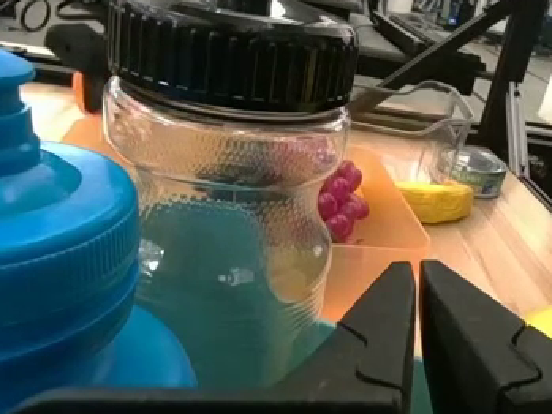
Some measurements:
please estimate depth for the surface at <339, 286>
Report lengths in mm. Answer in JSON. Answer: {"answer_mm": 327}
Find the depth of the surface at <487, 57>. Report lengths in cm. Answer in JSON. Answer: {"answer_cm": 84.3}
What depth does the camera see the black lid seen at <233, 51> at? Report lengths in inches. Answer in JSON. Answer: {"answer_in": 4.8}
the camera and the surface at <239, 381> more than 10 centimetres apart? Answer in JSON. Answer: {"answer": true}
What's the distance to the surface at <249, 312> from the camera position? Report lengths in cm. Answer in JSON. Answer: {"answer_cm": 15.9}
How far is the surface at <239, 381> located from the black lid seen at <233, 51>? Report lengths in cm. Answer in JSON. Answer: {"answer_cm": 10.1}
